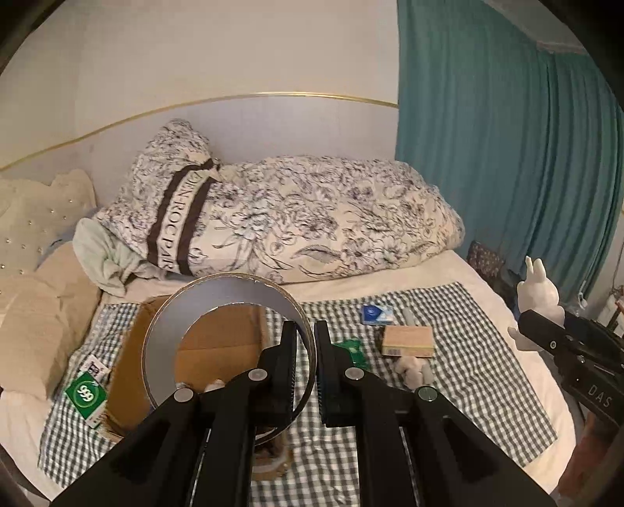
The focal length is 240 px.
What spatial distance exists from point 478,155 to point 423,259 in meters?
1.226

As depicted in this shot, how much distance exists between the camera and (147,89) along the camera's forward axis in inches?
34.02

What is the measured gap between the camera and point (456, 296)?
572 mm

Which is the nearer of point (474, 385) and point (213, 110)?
point (474, 385)

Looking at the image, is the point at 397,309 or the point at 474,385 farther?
the point at 397,309

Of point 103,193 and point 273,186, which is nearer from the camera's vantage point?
point 273,186

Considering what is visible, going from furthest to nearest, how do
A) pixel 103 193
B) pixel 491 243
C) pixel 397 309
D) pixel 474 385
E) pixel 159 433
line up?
pixel 491 243 → pixel 103 193 → pixel 397 309 → pixel 474 385 → pixel 159 433

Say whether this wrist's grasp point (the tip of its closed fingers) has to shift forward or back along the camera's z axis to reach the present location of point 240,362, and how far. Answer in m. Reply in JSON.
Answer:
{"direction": "forward", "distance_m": 0.304}

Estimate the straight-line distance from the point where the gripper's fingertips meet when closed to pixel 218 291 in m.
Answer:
0.052

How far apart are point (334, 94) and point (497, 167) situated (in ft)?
4.382

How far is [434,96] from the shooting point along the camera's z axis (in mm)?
1008

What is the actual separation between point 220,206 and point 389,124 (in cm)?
106.4

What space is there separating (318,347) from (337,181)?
79.4 cm

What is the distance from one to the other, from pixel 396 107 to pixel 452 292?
3.471 feet

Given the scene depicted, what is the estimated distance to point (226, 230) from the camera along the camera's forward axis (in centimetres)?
57.5

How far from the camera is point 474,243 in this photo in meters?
1.649

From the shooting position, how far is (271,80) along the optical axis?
0.949 meters

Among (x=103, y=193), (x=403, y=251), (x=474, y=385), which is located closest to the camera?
(x=474, y=385)

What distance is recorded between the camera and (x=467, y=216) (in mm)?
1488

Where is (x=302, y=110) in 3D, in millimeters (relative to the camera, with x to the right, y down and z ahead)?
(1, -810, 1048)

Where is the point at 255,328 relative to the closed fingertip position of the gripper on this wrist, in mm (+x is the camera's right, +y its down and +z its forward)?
(-91, 83, 316)

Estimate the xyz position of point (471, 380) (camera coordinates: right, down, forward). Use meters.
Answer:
(0.352, 0.235, 0.369)

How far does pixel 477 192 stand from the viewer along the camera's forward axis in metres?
1.371

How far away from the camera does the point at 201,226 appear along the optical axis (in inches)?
22.21

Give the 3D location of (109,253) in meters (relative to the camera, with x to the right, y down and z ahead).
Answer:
(-0.601, -0.044, 0.569)

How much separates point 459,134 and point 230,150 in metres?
1.421

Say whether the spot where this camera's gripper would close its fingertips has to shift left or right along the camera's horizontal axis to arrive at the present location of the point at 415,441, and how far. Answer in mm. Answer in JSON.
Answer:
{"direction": "right", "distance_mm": 34}
